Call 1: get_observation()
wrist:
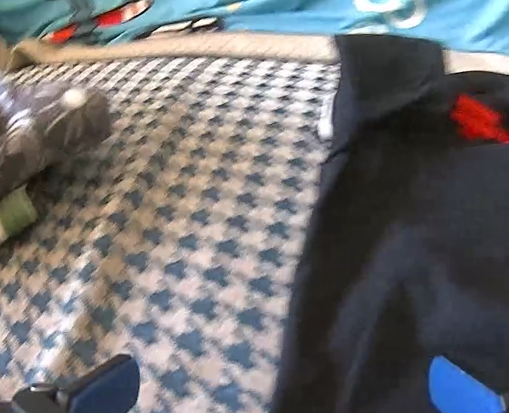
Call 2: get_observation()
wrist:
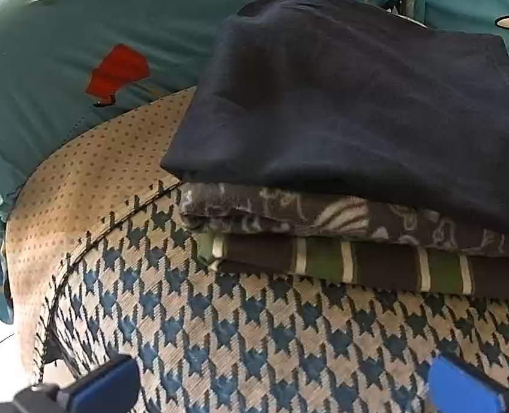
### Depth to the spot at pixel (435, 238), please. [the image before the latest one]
I'd say 9.3 in.

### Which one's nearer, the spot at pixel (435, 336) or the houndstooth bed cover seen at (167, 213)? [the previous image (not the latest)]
Pretty sure it's the spot at pixel (435, 336).

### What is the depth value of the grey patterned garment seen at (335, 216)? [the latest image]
The grey patterned garment seen at (335, 216) sits about 9.2 in away.

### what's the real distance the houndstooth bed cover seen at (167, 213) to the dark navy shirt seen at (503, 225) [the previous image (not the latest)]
Roughly 8.2 in.

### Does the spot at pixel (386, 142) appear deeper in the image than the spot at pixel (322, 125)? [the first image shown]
no

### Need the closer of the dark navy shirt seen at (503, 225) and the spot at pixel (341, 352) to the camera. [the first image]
The spot at pixel (341, 352) is nearer.

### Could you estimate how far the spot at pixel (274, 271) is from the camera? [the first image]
Depth: 9.3 in.

